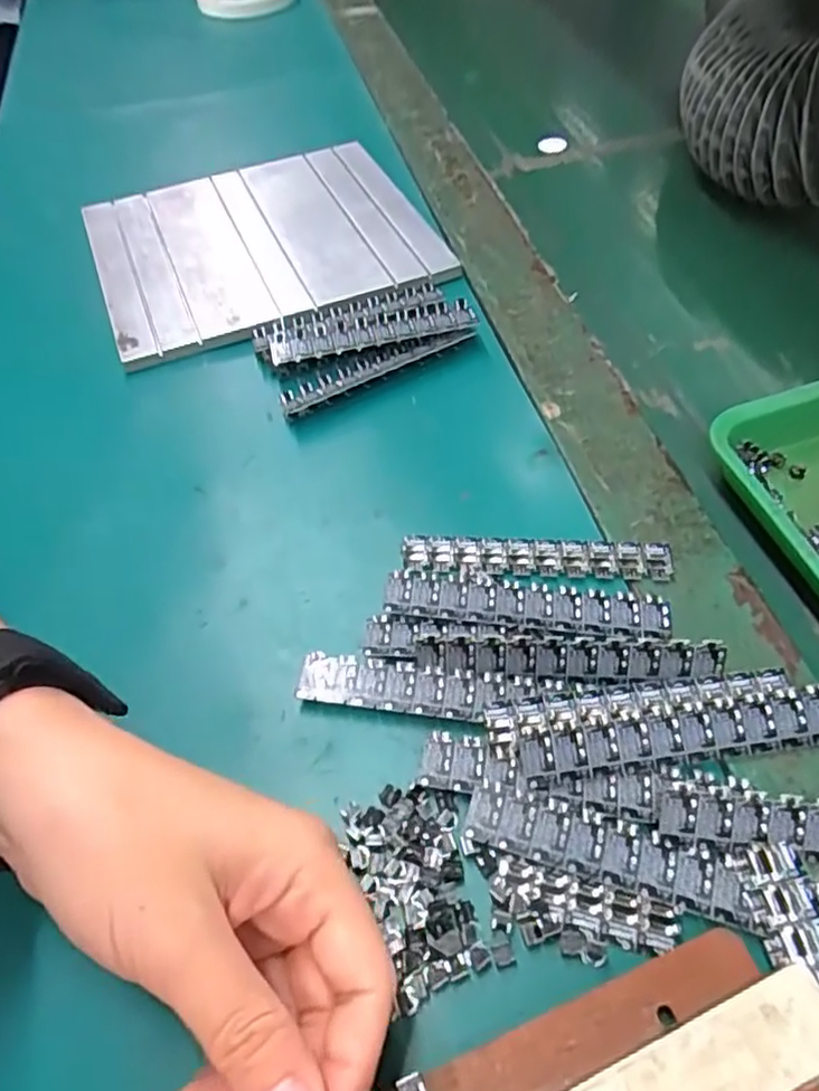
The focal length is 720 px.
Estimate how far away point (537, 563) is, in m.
0.296
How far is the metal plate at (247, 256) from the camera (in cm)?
44.7
